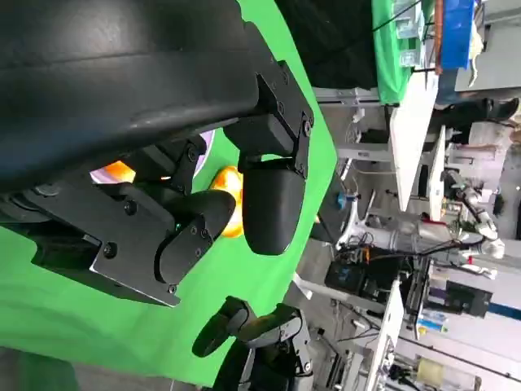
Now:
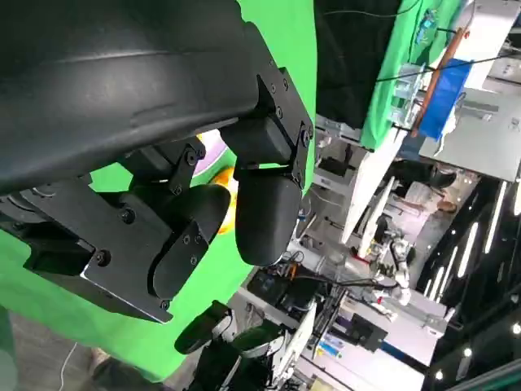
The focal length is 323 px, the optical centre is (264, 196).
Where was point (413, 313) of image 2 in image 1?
[514, 264]
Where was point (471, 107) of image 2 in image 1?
[501, 18]
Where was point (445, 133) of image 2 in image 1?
[474, 56]
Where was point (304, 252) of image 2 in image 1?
[372, 233]
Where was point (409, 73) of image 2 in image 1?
[406, 8]
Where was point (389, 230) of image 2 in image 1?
[456, 184]
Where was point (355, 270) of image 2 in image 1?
[432, 235]
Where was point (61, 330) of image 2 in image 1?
[100, 364]
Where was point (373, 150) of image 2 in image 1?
[398, 104]
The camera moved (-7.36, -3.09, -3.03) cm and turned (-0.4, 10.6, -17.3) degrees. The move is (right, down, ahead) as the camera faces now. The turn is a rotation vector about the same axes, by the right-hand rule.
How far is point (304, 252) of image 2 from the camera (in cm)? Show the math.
Same point in image 1: (372, 233)
Lens distortion: small
Corrected for the turn = (372, 233) rotated by (0.4, -10.6, 17.3) degrees = (295, 250)
Shift in x = 295 - 304 = -9 px, too small to triangulate
Estimated depth ≈ 283.8 cm
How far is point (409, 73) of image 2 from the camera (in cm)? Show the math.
Same point in image 1: (406, 8)
Lens distortion: small
Corrected for the turn = (406, 8) rotated by (0.4, -10.6, 17.3) degrees = (386, 58)
Shift in x = 386 - 409 = -23 px
Pixels from centre = 386 - 264 = 122 px
Depth = (focal length × move right - pixels from centre × move ahead) / shift = (323 × (-7.36) - 122 × (-3.03)) / (-23) = (-2377.28 - (-369.66)) / (-23) = -2007.62 / (-23) = 87.3 cm
